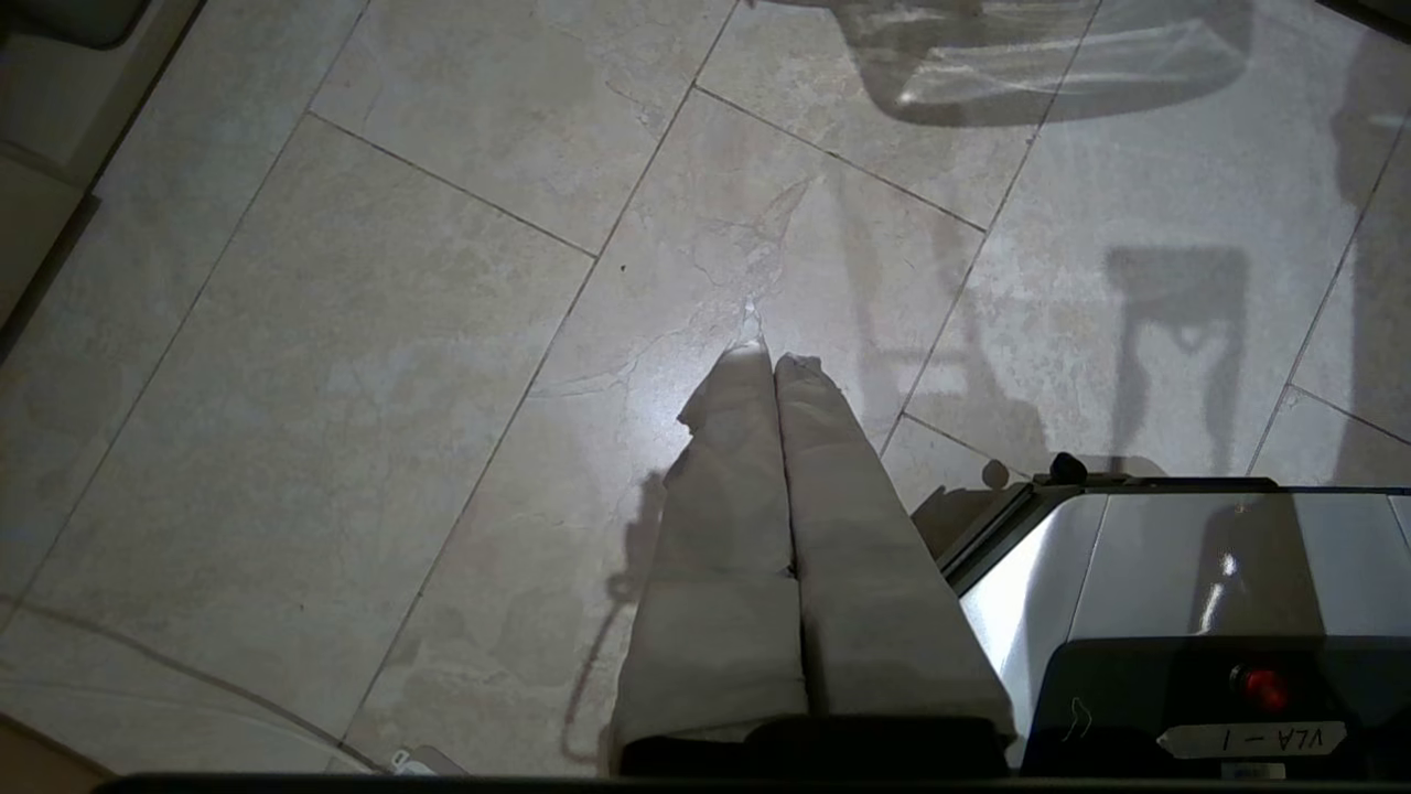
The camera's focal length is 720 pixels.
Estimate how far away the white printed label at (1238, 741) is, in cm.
46.5
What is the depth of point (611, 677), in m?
0.71
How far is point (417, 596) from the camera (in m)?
0.70
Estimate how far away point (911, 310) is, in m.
0.72
